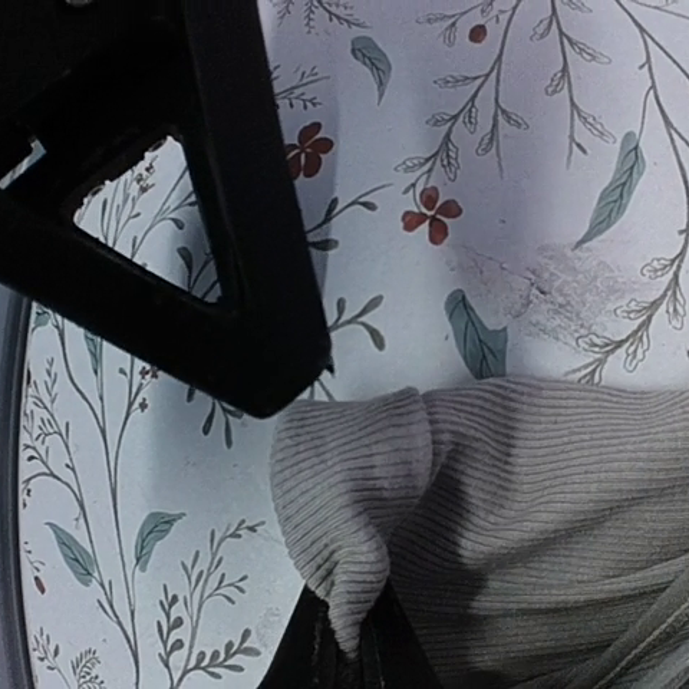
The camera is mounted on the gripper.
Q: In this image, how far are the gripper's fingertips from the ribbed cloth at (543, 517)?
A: Roughly 4.3 centimeters.
